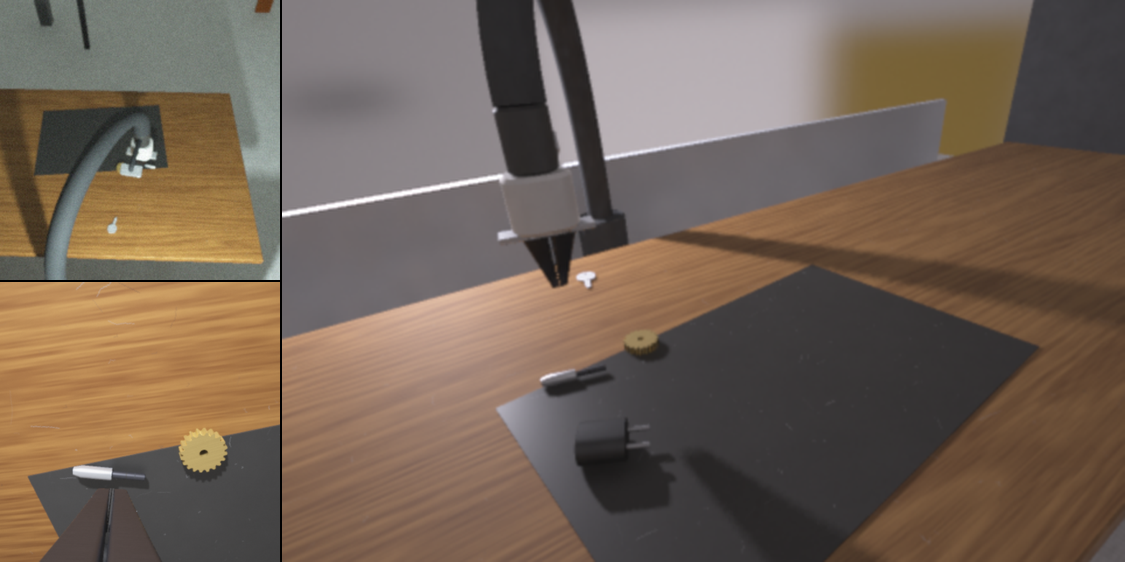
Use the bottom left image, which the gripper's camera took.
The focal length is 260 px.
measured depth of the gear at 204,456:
221 millimeters.
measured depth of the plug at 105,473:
224 millimeters.
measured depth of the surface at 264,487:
248 millimeters.
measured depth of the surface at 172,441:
225 millimeters.
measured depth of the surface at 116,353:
191 millimeters.
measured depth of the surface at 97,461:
232 millimeters.
